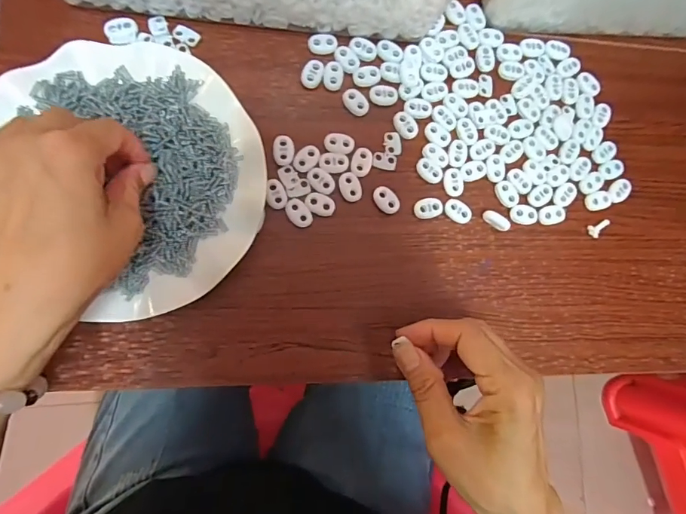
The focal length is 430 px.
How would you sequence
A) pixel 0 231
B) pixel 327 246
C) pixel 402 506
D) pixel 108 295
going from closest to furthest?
pixel 0 231, pixel 108 295, pixel 327 246, pixel 402 506

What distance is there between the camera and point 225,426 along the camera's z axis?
433mm

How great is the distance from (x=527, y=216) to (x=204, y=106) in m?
0.261

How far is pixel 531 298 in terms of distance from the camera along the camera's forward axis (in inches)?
13.73

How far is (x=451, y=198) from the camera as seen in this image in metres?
0.340

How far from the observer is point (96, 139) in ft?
0.729

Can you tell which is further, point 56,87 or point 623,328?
point 623,328

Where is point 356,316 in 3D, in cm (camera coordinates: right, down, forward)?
(1.0, 4.5, 32.4)

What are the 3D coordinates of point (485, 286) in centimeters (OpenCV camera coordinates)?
(11.4, 2.4, 34.1)

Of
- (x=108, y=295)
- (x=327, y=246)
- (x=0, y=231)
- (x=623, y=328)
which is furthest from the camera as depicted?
(x=623, y=328)

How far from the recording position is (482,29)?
1.176ft

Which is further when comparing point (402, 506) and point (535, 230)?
point (402, 506)

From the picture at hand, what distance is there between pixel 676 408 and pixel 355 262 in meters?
0.821

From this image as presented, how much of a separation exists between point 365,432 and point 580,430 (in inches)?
26.13

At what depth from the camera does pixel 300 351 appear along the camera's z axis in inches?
12.44

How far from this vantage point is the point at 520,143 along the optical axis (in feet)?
1.152

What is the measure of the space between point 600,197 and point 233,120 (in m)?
0.300

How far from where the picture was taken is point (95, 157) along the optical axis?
21.7 centimetres

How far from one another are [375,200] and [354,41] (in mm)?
129

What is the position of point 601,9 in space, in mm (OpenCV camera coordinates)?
(217, -208, 359)

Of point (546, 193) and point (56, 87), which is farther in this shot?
point (546, 193)

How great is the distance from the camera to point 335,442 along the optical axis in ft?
1.405

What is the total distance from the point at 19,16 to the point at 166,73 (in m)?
0.119
